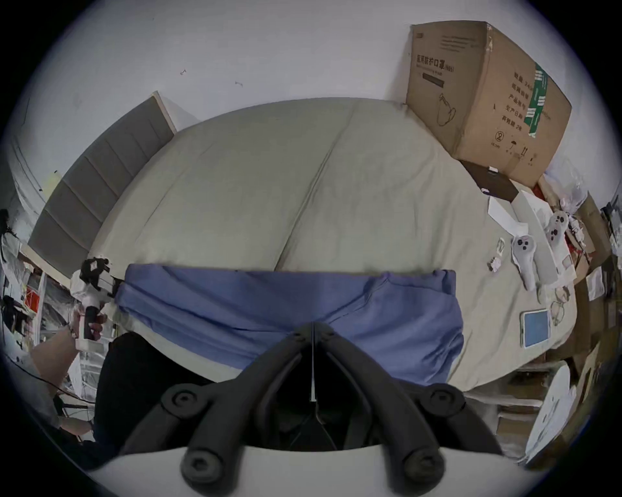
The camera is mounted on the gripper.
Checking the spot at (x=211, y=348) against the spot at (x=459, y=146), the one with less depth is the spot at (x=211, y=348).
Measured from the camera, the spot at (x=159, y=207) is 43 cm away.
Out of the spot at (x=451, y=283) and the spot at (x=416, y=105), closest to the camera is the spot at (x=451, y=283).
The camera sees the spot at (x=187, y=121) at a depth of 87 cm.
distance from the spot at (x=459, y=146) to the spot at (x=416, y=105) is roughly 42 cm
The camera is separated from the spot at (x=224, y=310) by 26 cm.
